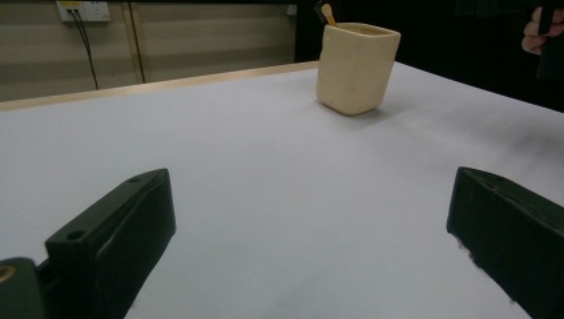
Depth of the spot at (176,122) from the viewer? Relative to the camera, the spot at (176,122) sits at a depth of 13.9 inches.
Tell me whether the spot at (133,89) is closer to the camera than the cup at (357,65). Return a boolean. false
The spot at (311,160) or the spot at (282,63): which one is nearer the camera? Comparing the spot at (311,160) and the spot at (282,63), the smaller distance from the camera belongs to the spot at (311,160).
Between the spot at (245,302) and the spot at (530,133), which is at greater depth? Of the pair the spot at (245,302) and the spot at (530,133), the one farther out is the spot at (530,133).
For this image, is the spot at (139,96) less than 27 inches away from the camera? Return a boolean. true
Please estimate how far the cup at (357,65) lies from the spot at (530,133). Taking depth into account, the cup at (357,65) and the spot at (530,133) are 11.0 inches apart.
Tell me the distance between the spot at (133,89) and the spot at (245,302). The straight-line distance between the spot at (133,89) and the spot at (245,302) is 16.8 inches.
